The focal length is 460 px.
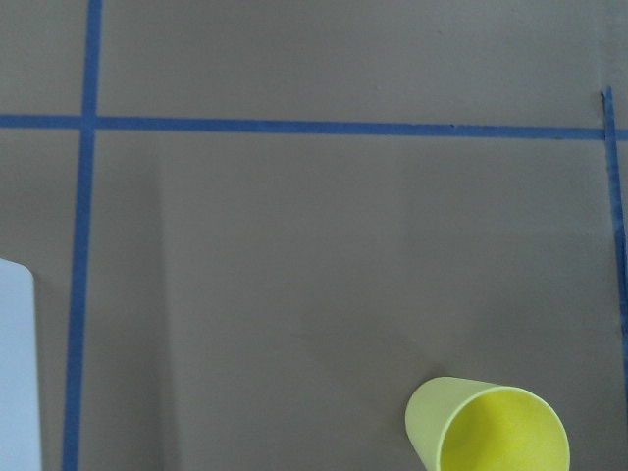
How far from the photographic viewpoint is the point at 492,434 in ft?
1.023

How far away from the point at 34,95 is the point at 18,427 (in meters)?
0.205

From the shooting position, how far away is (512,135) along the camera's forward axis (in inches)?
13.50

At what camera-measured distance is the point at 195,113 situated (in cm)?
30.7

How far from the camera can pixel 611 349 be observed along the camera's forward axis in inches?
13.34

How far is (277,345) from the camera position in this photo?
30.0cm

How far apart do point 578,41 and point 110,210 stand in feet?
1.223

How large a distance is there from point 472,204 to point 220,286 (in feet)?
0.617

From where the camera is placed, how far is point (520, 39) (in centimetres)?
35.2

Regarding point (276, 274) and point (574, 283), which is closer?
point (276, 274)

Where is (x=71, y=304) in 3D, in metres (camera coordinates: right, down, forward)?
(-0.151, 0.041, 0.283)

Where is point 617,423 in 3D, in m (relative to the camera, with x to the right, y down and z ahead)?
(0.224, 0.137, 0.334)

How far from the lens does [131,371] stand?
0.285 metres

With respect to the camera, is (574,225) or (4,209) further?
(574,225)

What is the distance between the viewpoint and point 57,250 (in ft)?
0.934

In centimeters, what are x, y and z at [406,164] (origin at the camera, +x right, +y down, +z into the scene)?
(6.6, -5.3, 32.7)

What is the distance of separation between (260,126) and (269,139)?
0.011 meters

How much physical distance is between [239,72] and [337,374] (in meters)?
0.216

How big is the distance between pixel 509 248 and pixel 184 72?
0.261 meters

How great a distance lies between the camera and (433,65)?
0.338 meters
